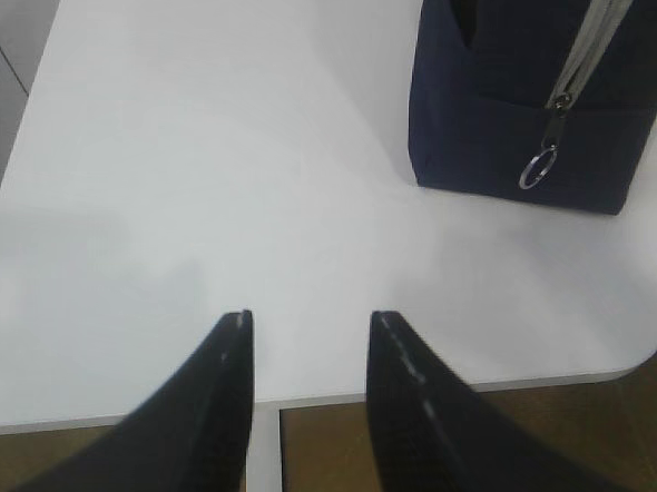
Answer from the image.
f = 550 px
What is the distance between the camera and the lunch bag at x=535, y=81 (mm)? Tell me briefly.
Answer: Approximately 320mm.
How far is the lunch bag at x=535, y=81 laterally from where the fingertips are (mm)? Tell me briefly.
Answer: Just about 132mm right.
As the gripper's camera sees it, which way, up or down, to aim at the lunch bag at x=535, y=81? Tell me briefly.
Answer: Up, in the image.
